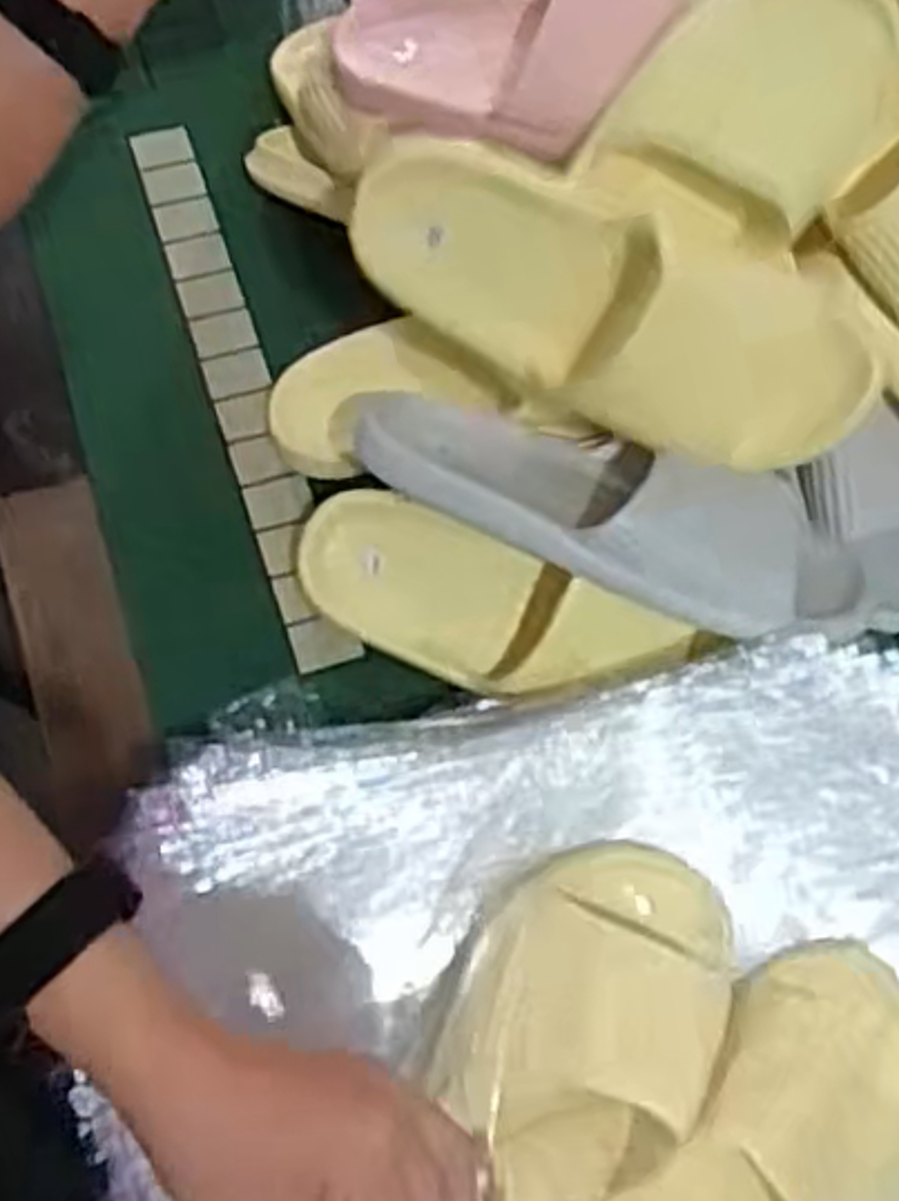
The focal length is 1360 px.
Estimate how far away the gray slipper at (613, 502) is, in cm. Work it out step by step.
Edges: (358, 460), (861, 570)
True span parallel to the image plane ≈ 26.9 cm
Span in the image = √((861 - 358)² + (570 - 460)²) = 515 px
Distance = focal length × true span / span in the image = 1360 × 26.9 / 515 = 71.0 cm
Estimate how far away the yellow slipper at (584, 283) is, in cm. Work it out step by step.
Edges: (363, 174), (872, 405)
True span parallel to the image plane ≈ 28.5 cm
Span in the image = √((872 - 363)² + (405 - 174)²) = 559 px
Distance = focal length × true span / span in the image = 1360 × 28.5 / 559 = 69.3 cm
